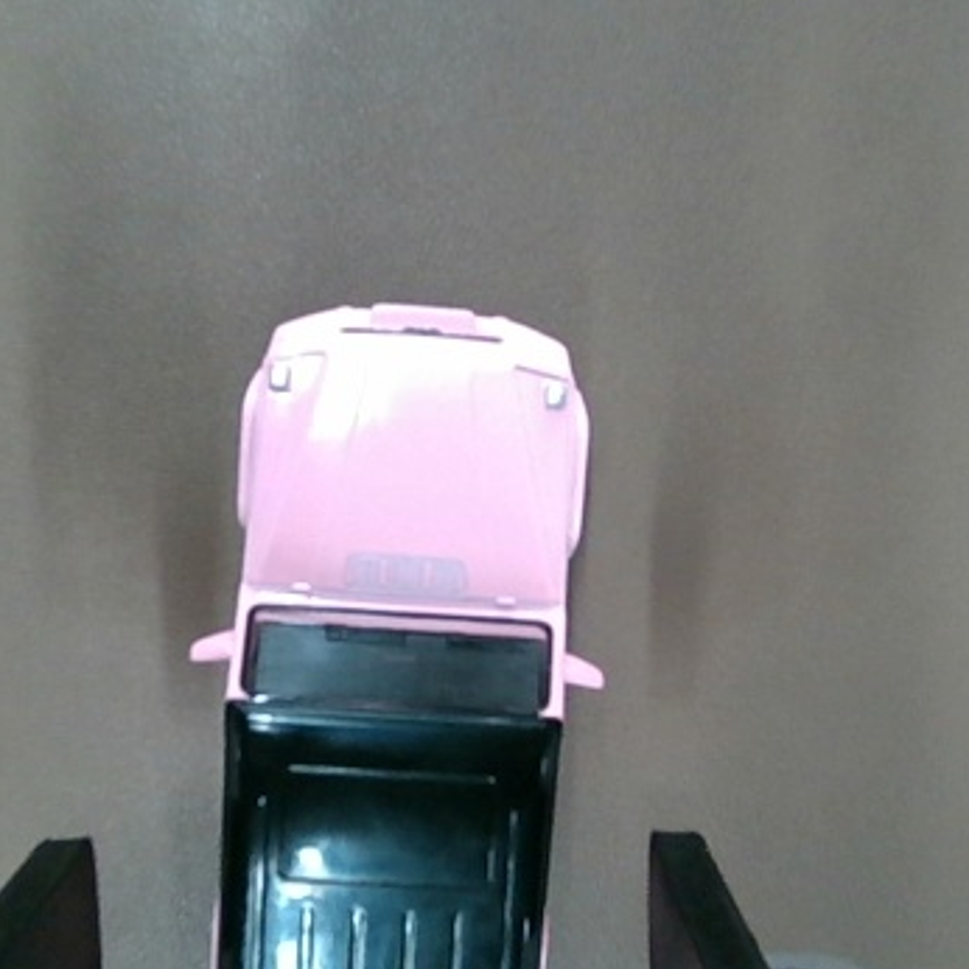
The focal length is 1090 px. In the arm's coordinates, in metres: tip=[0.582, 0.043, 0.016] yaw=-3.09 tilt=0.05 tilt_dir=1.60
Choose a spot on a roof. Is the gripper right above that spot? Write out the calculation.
Roof: at (379, 953)
Going straight down, the gripper lands at: (377, 870)
Error right in the picture ~ 0.001 m
Error up in the picture ~ 0.000 m
Picture right, in the arm's axes = (cos(yaw), sin(yaw)) = (cos(-3.09), sin(-3.09)) = (-0.999, -0.052)
Picture up, in the arm's axes = (-sin(yaw), cos(yaw)) = (0.052, -0.999)
Move = error right * picture right + error up * picture up = 0.001 * (-0.999, -0.052) + 0.000 * (0.052, -0.999) = (-0.001, 0.000) m
New position = tip + move = (0.582, 0.043) + (-0.001, 0.000) = (0.581, 0.043) m
Distance to move = sqrt((-0.001)**2 + 0.000**2) = 0.001 m
Lined up (within 0.02 m)? 0.001 < 0.02, so yes
